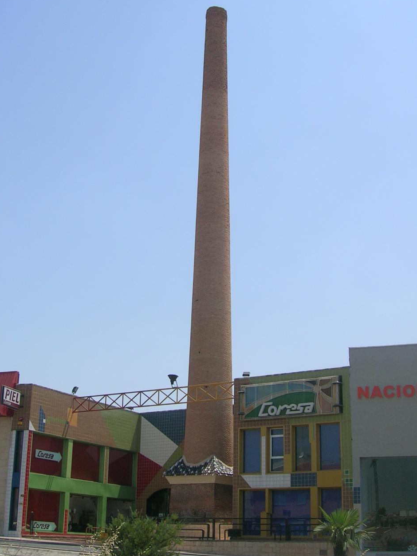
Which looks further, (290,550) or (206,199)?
(206,199)

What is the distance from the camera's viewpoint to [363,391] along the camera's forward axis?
33706mm

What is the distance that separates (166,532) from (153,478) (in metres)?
28.7

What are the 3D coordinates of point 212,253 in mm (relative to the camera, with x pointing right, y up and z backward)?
(224, 1474, -44745)

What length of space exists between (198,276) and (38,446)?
1315 centimetres

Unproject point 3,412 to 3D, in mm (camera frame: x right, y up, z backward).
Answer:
(-10728, -7005, -39463)

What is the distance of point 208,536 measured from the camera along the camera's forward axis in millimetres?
34855

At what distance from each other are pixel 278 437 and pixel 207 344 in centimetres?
804

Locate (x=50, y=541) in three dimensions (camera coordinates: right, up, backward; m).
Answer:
(-7.05, -11.78, -33.76)

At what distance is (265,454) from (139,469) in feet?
48.0

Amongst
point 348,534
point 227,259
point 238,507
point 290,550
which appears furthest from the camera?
point 227,259

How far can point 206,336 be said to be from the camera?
43168 mm

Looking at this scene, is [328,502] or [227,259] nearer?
[328,502]

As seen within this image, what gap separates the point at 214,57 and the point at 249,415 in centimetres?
2439

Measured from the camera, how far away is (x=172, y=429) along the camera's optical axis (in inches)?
1911

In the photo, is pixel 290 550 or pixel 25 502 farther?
pixel 25 502

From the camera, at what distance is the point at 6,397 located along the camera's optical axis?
3880 centimetres

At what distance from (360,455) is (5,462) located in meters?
18.3

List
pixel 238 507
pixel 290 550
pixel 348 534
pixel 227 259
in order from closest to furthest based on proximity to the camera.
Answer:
pixel 348 534 < pixel 290 550 < pixel 238 507 < pixel 227 259

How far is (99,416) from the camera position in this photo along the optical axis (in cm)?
4581

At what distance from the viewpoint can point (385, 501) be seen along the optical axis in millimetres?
33660

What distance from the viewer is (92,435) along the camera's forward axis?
44.9 m

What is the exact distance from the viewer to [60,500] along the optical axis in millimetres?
41762
